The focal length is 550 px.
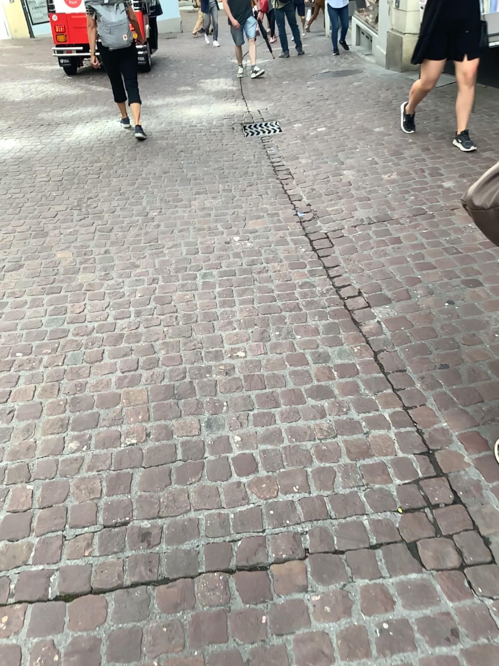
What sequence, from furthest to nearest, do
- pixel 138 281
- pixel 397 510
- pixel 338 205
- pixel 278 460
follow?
1. pixel 338 205
2. pixel 138 281
3. pixel 278 460
4. pixel 397 510

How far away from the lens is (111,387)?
2246 mm

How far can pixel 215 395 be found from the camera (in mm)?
2184

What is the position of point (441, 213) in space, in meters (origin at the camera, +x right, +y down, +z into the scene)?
(1.19, -0.69, 3.38)

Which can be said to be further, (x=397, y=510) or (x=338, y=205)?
(x=338, y=205)

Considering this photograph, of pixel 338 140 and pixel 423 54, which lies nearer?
pixel 423 54

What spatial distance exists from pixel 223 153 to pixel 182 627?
4199mm

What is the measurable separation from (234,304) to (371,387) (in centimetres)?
88

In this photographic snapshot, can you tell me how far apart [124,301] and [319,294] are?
1.00 meters

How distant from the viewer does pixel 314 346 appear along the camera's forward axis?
2.43 metres

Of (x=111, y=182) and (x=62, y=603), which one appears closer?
(x=62, y=603)

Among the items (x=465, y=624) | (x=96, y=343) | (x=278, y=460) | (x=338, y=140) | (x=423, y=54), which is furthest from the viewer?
(x=338, y=140)

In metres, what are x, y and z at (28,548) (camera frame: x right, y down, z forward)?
(-0.65, 0.66, 1.63)

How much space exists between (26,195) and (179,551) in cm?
342

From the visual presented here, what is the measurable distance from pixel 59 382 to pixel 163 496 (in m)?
0.79

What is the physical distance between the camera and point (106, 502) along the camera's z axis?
1765 millimetres

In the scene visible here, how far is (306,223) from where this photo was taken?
350 centimetres

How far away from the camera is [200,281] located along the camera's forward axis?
2967 millimetres

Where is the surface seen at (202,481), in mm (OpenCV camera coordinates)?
(-151, 515, 1825)

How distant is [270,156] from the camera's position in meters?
4.77

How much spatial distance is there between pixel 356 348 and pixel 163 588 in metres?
1.28

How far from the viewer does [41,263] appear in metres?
3.24

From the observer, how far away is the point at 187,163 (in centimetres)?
472
